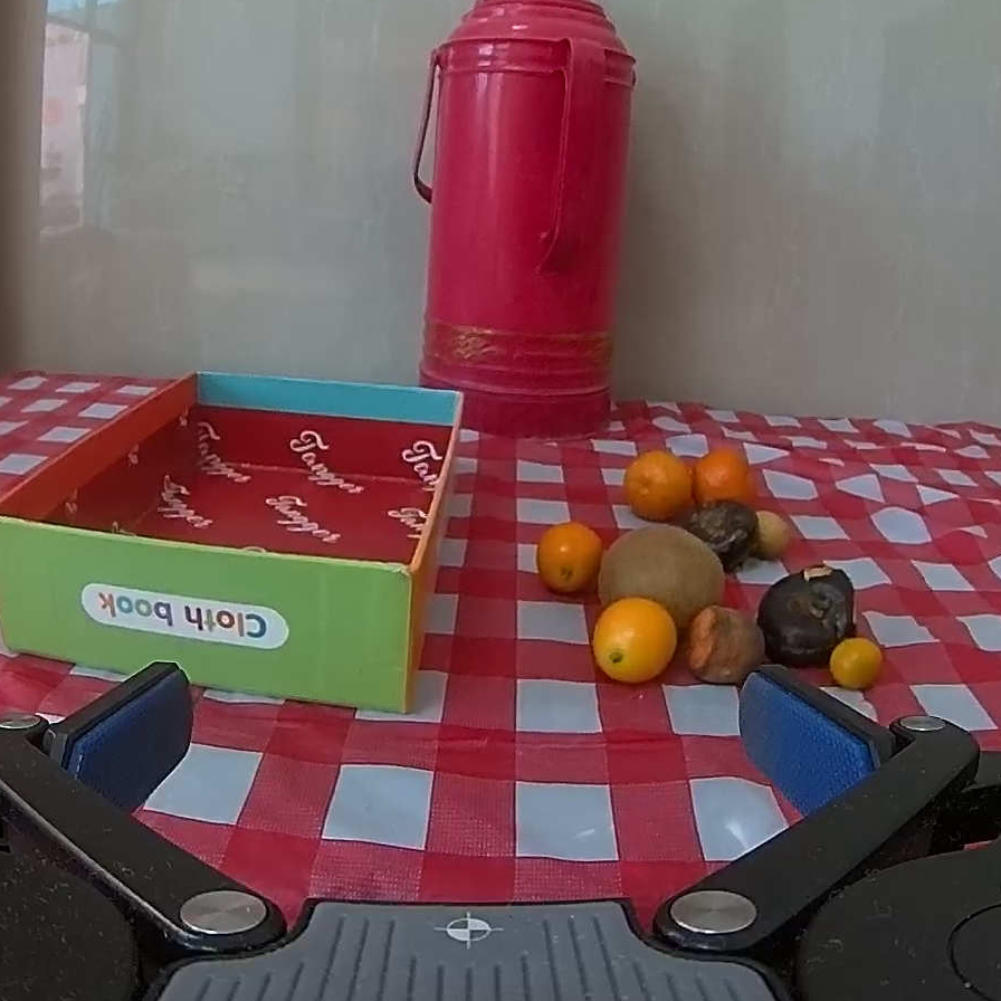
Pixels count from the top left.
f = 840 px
2 cm wide hole, the orange seen at <634, 634> pass or not

No

Checking: how far is the box seen at <187, 568> from the orange seen at <634, 634>?

Around 14.9 cm

